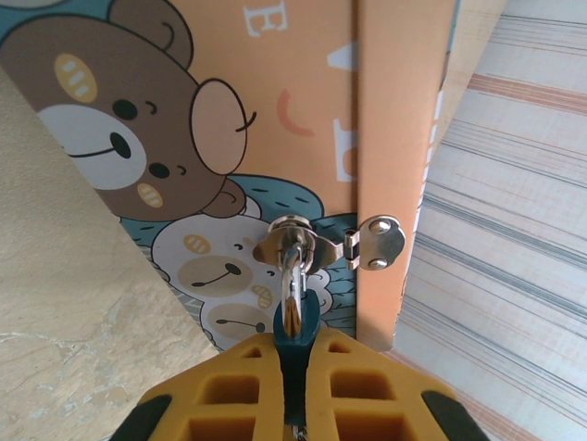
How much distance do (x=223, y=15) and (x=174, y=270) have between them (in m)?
0.08

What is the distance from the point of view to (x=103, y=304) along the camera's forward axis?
0.20 m

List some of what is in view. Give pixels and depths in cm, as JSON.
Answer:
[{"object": "orange cartoon box", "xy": [274, 81], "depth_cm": 7.0}, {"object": "tiny blue-teal padlock", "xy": [295, 369], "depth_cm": 8.4}]

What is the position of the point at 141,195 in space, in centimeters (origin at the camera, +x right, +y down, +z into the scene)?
(-3.9, -0.6, 9.2)

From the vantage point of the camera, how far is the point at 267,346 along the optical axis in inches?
3.28

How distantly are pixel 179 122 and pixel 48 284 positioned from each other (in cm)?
13.9

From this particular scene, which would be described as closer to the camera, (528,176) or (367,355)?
(367,355)

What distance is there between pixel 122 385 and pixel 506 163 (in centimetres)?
65.0

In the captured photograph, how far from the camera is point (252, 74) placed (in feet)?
0.23

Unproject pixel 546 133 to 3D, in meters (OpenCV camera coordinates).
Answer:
(0.419, -0.143, 0.597)

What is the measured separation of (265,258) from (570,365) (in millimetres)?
672

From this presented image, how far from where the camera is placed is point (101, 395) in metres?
0.23

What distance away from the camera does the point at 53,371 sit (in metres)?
0.19

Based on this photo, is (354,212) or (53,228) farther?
(53,228)

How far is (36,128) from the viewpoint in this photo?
0.14 metres

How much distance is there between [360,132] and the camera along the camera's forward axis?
7.5 centimetres

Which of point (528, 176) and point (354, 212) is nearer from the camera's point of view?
point (354, 212)

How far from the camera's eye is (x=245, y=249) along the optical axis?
0.340 ft
